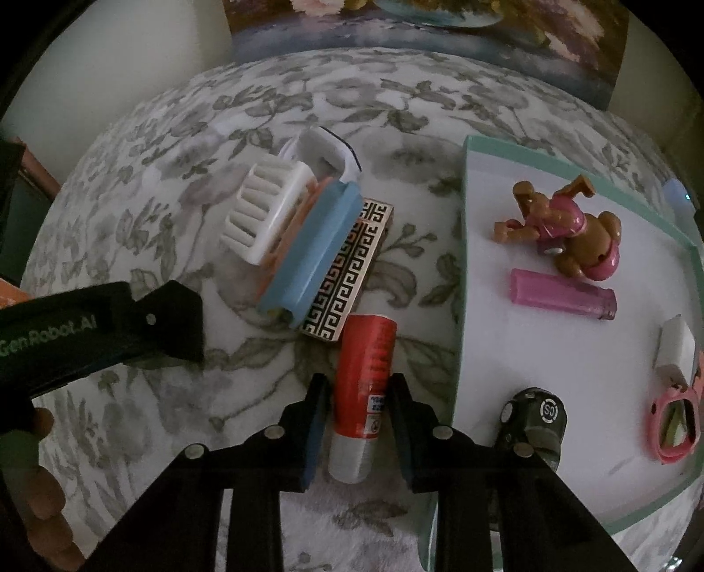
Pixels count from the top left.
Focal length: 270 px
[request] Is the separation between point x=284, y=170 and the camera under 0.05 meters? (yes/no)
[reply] No.
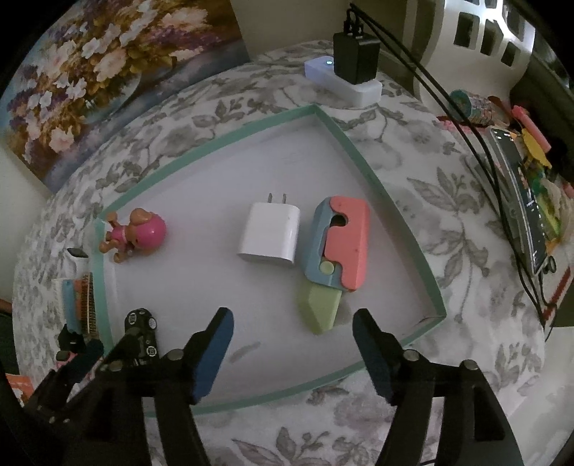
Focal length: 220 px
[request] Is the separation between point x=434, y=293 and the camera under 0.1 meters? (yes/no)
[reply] No.
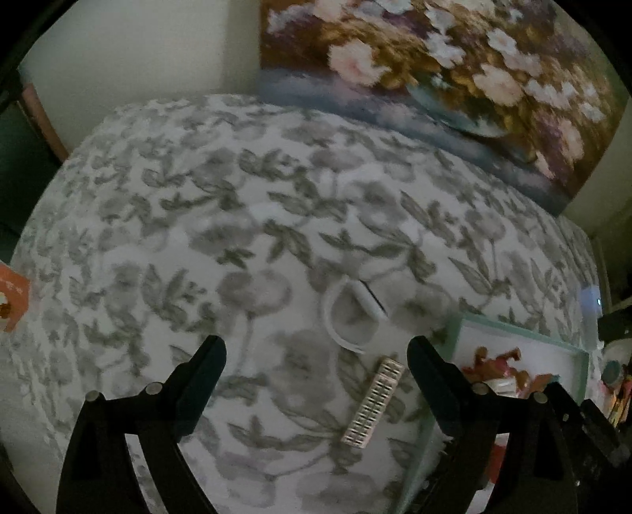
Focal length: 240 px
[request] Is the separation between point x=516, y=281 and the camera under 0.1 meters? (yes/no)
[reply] No.
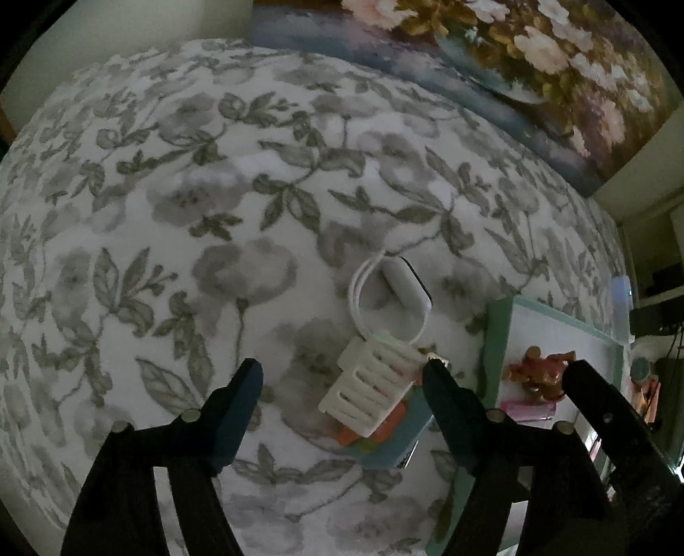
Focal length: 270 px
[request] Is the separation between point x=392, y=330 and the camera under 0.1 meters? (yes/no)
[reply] No.
